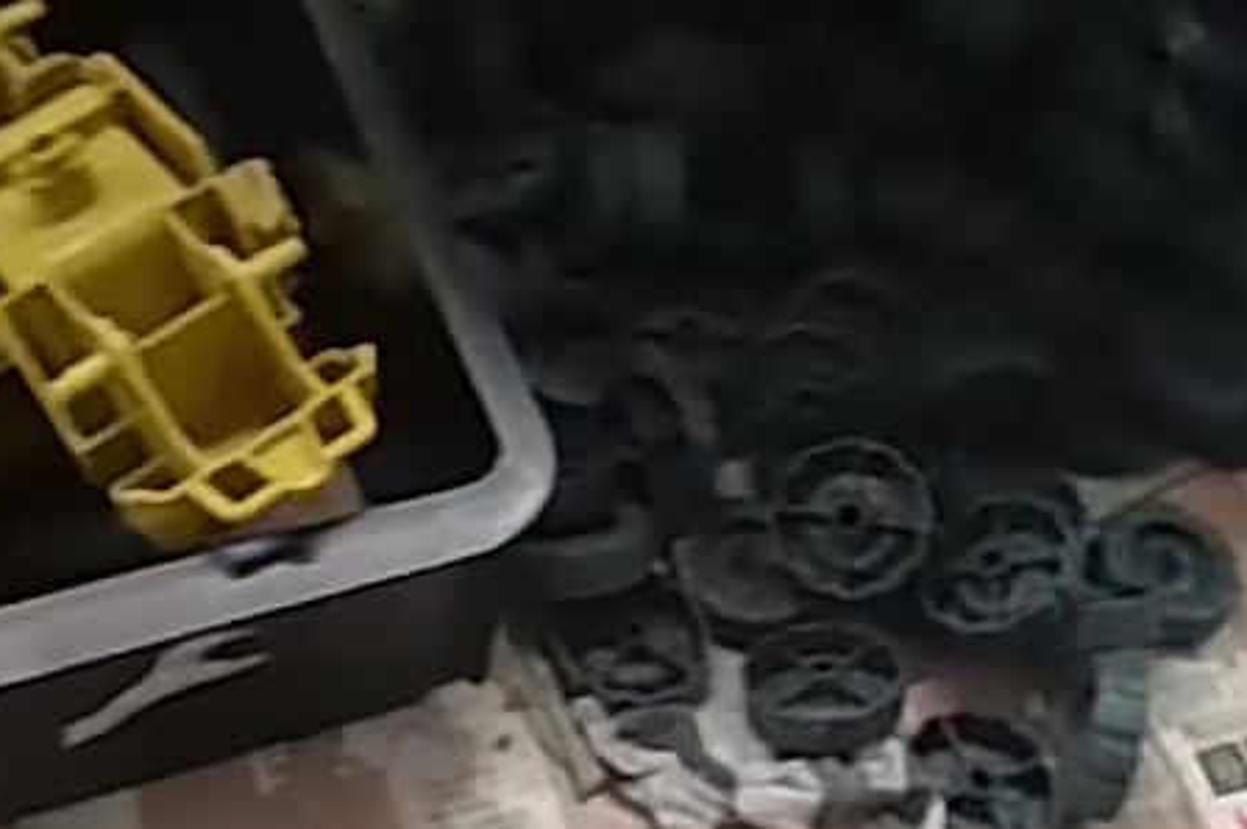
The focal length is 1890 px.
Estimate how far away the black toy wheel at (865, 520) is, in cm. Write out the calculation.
Edges: (855, 438), (855, 603)
Real size ≈ 4.2 cm
Apparent size = 603 - 438 = 165 px
Depth = focal length * real size / apparent size = 1890 * 4.2 / 165 = 48.1 cm
